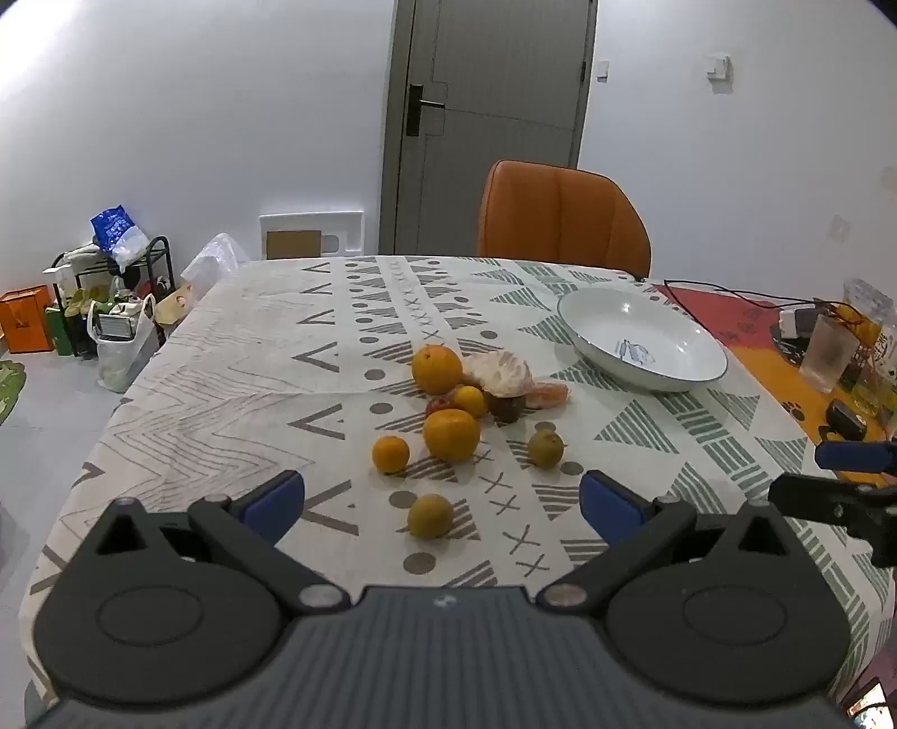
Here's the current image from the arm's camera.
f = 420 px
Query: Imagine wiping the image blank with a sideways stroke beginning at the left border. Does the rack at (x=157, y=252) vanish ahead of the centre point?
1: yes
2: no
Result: 1
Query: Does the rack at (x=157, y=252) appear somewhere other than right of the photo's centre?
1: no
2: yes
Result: 2
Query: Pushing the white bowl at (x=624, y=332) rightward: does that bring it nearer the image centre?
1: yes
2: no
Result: 2
